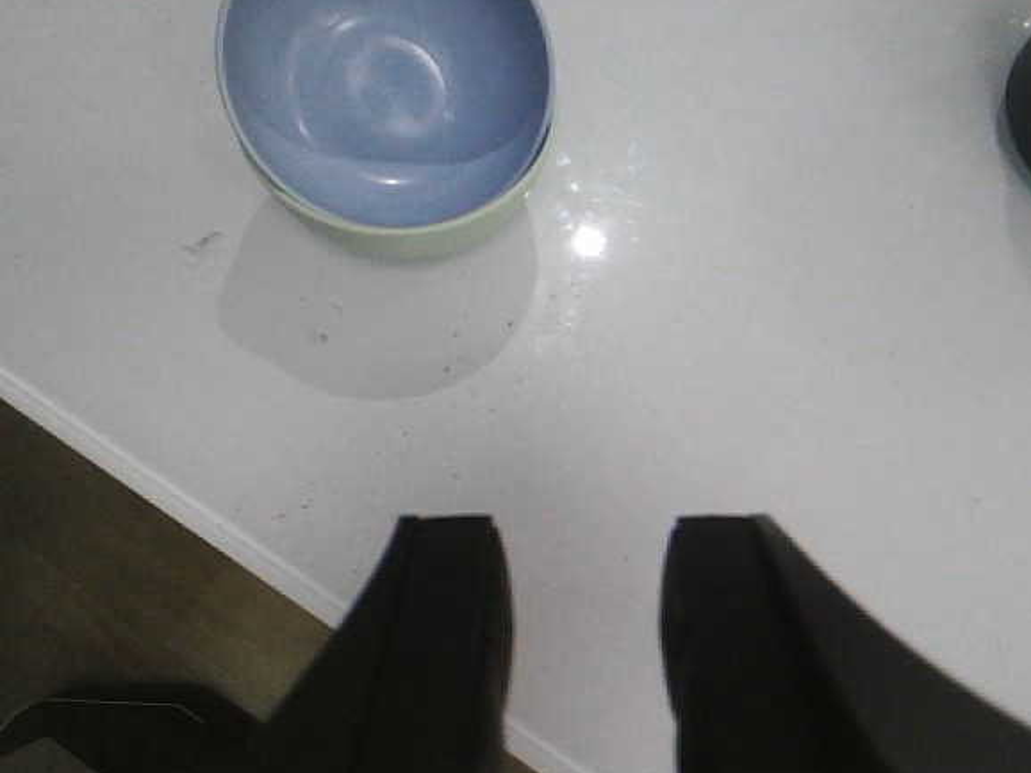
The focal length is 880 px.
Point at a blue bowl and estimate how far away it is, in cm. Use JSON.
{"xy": [386, 61], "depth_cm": 40.9}
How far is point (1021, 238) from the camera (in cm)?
43.6
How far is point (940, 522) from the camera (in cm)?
37.0
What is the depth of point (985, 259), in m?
0.429
